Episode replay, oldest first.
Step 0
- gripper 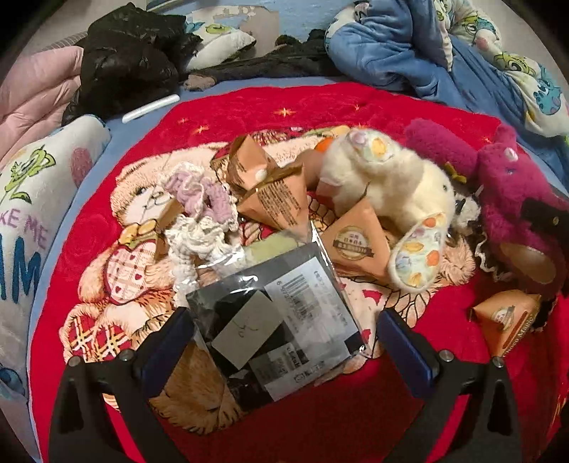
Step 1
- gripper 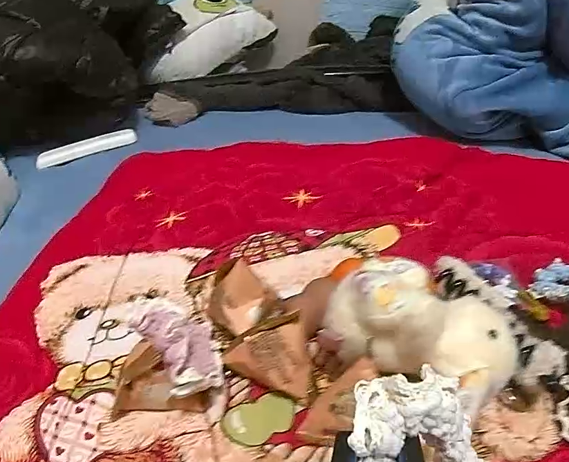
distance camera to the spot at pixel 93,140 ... 0.618 metres.
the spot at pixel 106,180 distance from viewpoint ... 0.489 metres.
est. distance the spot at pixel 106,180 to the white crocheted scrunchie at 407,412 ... 0.478 metres.
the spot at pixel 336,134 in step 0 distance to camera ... 0.239 metres.
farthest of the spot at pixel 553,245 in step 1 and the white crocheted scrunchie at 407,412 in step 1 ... The spot at pixel 553,245 in step 1.
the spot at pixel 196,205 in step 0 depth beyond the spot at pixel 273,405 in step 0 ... 0.022 metres.
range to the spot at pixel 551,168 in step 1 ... 0.491 metres.
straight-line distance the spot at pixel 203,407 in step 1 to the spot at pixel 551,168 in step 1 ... 0.526 metres.
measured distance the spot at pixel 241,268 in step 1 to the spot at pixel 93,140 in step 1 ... 0.496 metres.
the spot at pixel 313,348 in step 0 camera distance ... 0.090 metres.
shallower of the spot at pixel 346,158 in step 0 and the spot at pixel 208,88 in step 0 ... The spot at pixel 346,158 in step 0.
